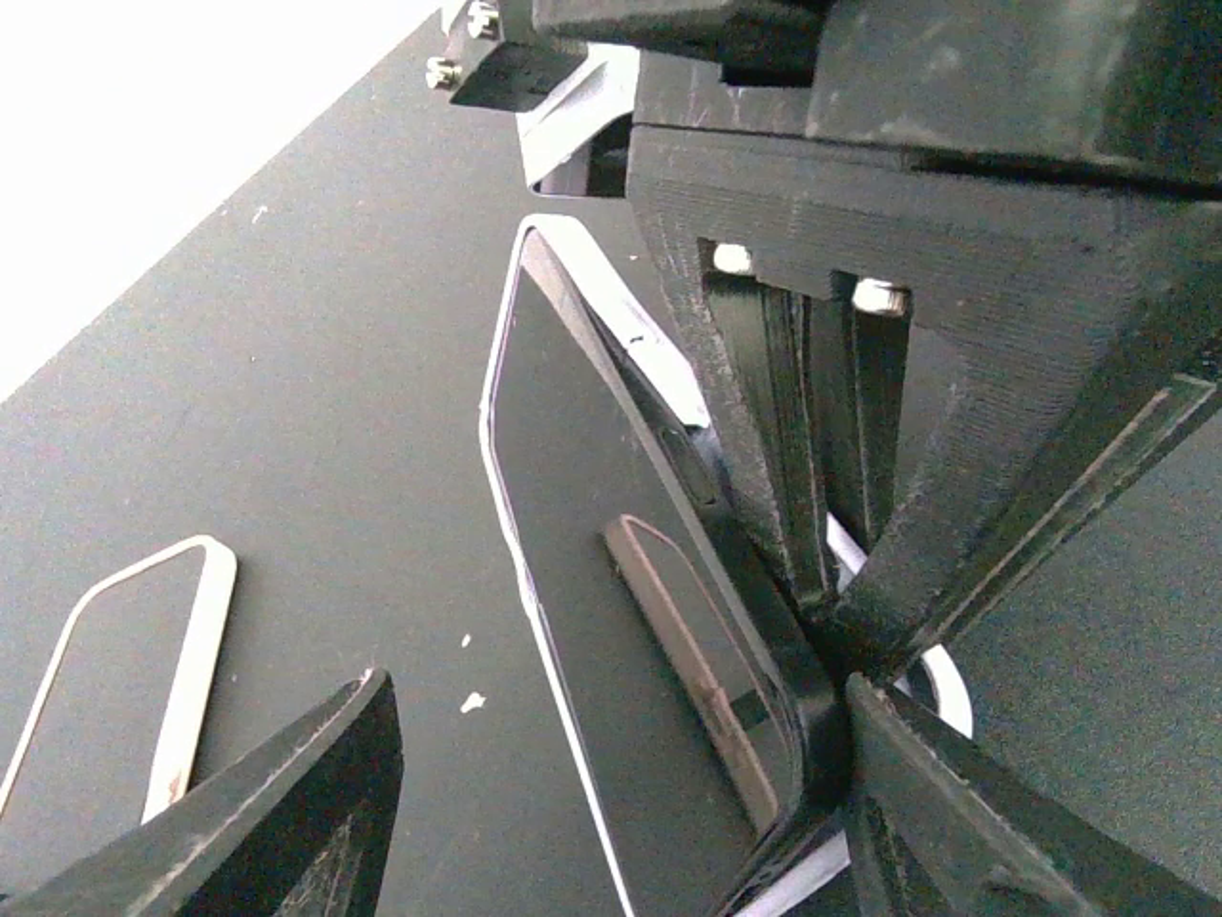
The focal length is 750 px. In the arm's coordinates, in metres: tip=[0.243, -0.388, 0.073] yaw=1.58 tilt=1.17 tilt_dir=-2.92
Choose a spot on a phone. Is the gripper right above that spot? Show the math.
Phone: at (104, 755)
Spot straight below the gripper: (693, 780)
Offset right in the picture ≈ -0.207 m
Offset up in the picture ≈ 0.037 m
Picture right, in the arm's axes = (cos(yaw), sin(yaw)) = (cos(1.58), sin(1.58)) = (-0.009, 1.000)
Picture up, in the arm's axes = (-sin(yaw), cos(yaw)) = (-1.000, -0.009)
Move = offset right · picture right + offset up · picture up = -0.207 · (-0.009, 1.000) + 0.037 · (-1.000, -0.009) = (-0.035, -0.207) m
New position = tip + move = (0.243, -0.388) + (-0.035, -0.207) = (0.208, -0.595) m
Length of the move = √((-0.035)² + (-0.207)²) = 0.210 m
Lined up (within 0.02 m)? 0.210 ≥ 0.02, so no
